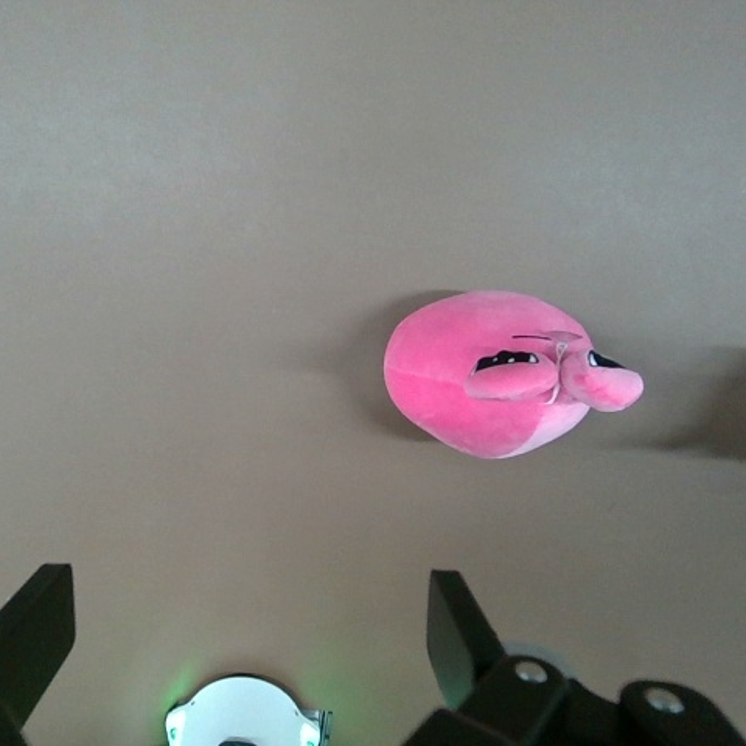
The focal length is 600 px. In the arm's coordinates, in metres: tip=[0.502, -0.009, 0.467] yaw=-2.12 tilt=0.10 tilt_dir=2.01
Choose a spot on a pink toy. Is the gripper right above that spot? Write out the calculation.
Pink toy: at (504, 373)
Going straight down, the gripper lands at: (302, 367)
Error right in the image ≈ 0.148 m
Error up in the image ≈ 0.018 m
Image right, in the arm's axes = (cos(yaw), sin(yaw)) = (cos(-2.12), sin(-2.12)) = (-0.522, -0.853)
Image up, in the arm's axes = (-sin(yaw), cos(yaw)) = (0.853, -0.522)
Move = error right × image right + error up × image up = 0.148 × (-0.522, -0.853) + 0.018 × (0.853, -0.522) = (-0.062, -0.136) m
New position = tip + move = (0.502, -0.009) + (-0.062, -0.136) = (0.440, -0.145) m
Length of the move = √((-0.062)² + (-0.136)²) = 0.149 m
Lined up (within 0.02 m)? 0.149 ≥ 0.02, so no
